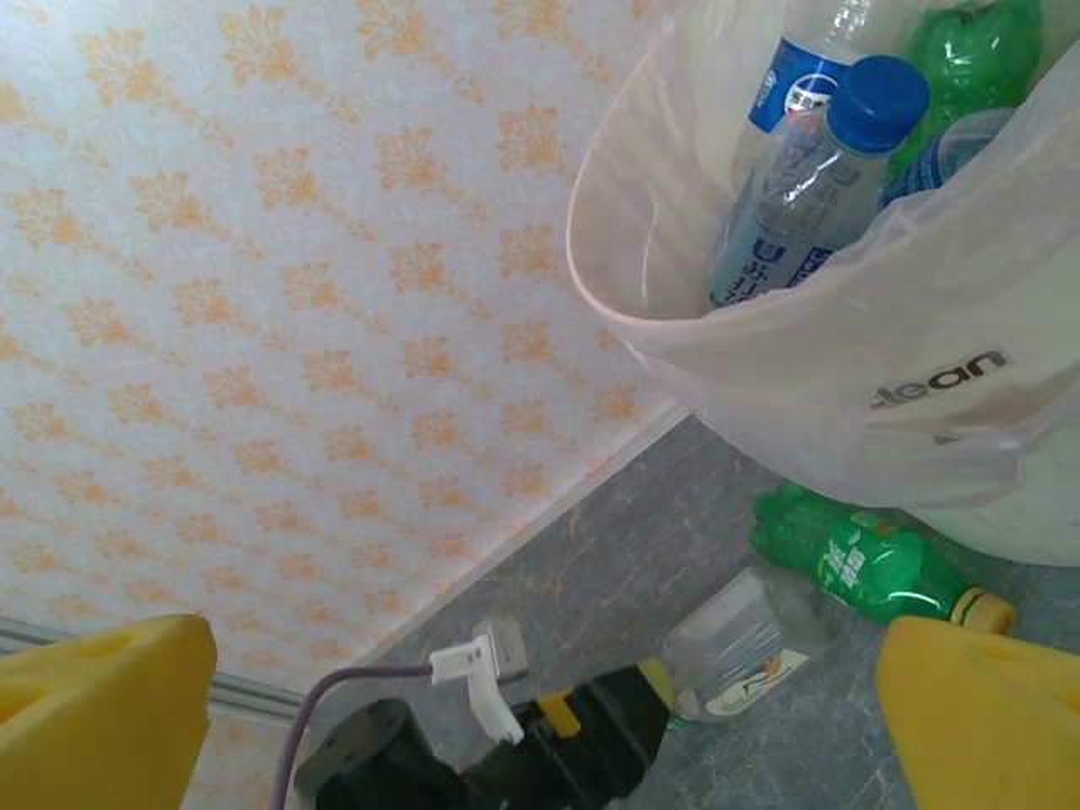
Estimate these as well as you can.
| the green bottle @ column 874, row 564 grasp width | 0.056 meters |
| depth reading for the green bottle @ column 874, row 564 | 0.385 meters |
| the blue-capped bottle @ column 807, row 203 distance to camera | 0.278 meters |
